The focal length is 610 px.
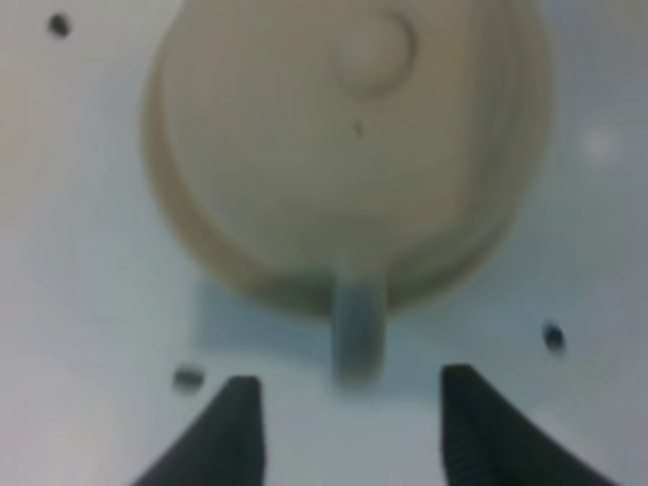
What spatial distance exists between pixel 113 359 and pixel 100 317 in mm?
14

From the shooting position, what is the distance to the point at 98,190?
190mm

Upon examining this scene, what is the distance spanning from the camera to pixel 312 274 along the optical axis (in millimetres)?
196

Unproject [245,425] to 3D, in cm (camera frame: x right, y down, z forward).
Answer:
(-1.3, 2.9, 9.9)

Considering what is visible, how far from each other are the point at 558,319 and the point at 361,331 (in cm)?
6.4

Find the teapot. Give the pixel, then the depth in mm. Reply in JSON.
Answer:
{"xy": [350, 151], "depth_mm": 197}

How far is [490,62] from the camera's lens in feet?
0.656

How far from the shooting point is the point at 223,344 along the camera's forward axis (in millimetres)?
194

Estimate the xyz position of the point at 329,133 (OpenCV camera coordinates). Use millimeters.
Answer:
(1, -35, 196)

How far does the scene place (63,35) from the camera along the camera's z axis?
0.189 meters

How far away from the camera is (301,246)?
0.196m

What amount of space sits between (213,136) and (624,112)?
0.434 ft

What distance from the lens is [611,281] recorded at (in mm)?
202

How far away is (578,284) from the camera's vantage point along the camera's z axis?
20.1cm

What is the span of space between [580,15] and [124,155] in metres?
0.152
